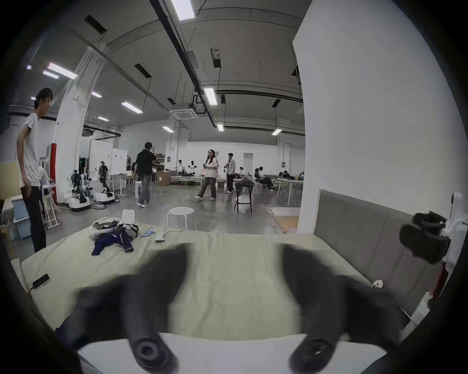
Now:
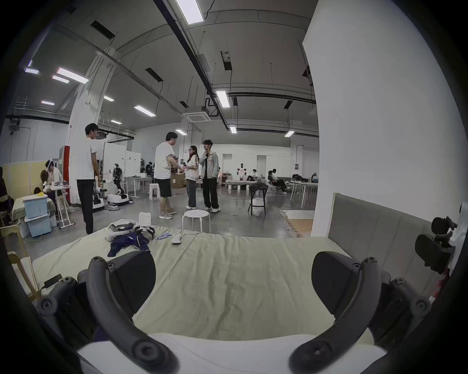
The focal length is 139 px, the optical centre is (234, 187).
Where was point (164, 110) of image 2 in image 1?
[152, 107]
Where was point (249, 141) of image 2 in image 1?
[236, 139]
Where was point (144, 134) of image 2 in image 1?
[131, 131]
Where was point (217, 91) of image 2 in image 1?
[205, 88]
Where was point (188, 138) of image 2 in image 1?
[175, 136]
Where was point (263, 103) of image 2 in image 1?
[251, 101]
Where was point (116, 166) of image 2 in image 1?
[102, 163]
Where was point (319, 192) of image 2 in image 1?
[304, 189]
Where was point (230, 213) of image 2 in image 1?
[216, 210]
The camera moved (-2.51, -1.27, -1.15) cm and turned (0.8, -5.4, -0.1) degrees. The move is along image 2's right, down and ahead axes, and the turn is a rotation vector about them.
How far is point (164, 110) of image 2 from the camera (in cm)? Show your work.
Same point in image 1: (152, 107)
Lens distortion: too large to triangulate
Depth ≈ 777.2 cm
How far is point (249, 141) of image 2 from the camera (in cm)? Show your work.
Same point in image 1: (236, 139)
Lens distortion: small
With the camera's turn undone = (236, 139) rotated by (-0.8, 5.4, 0.1) degrees = (249, 141)
Disparity in x = 249 − 249 = 0 px, too small to triangulate
Depth ≈ 878.6 cm
